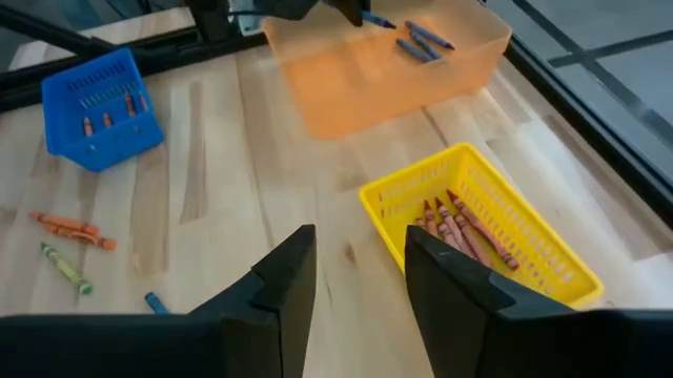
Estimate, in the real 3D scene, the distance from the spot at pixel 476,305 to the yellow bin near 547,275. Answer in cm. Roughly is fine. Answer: 25 cm
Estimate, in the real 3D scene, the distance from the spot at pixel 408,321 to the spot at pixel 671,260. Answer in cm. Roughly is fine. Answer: 23 cm
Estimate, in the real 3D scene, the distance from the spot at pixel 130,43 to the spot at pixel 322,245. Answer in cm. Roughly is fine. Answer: 45 cm
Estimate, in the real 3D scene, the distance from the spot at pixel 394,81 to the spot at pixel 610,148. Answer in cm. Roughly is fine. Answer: 22 cm
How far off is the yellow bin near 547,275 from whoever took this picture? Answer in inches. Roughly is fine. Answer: 10 in
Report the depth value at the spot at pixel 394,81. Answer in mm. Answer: 364 mm
